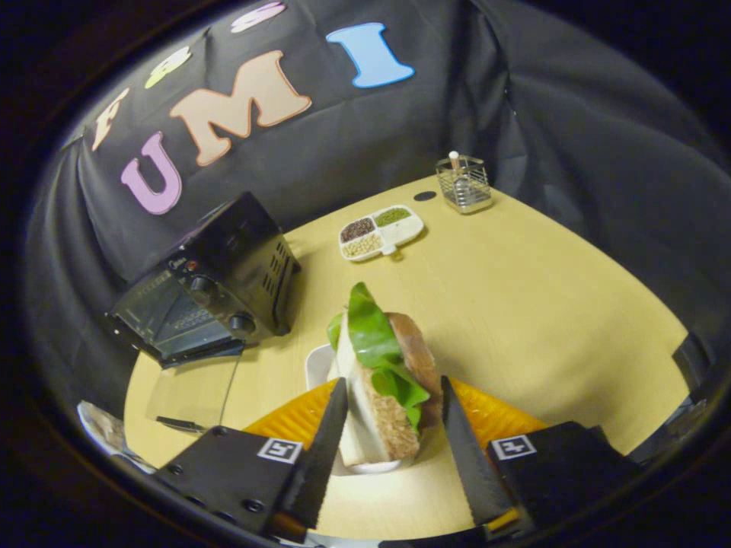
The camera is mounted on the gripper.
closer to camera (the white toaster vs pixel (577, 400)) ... white toaster not found
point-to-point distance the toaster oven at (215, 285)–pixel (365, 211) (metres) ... 0.438
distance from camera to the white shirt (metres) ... not found
